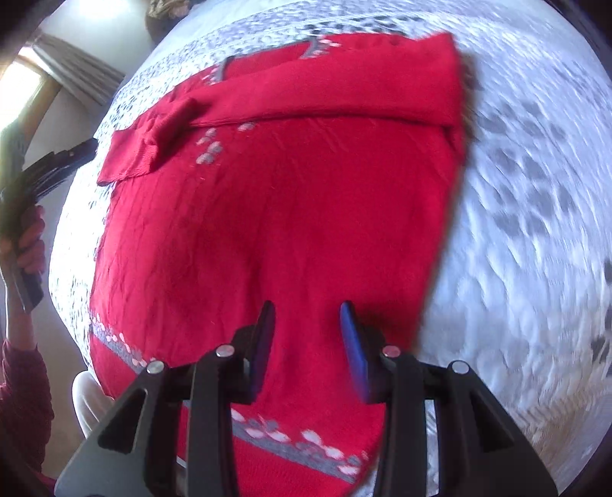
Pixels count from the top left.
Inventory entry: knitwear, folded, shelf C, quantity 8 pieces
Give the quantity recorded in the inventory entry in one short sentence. The recorded quantity is 8 pieces.
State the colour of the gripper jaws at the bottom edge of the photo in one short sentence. The gripper jaws are black.
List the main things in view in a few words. Red garment, quilted bedding, black grippers, a person's hand
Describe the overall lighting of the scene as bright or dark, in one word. Bright
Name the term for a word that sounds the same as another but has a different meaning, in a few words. A homophone
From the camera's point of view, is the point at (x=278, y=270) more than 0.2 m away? No.
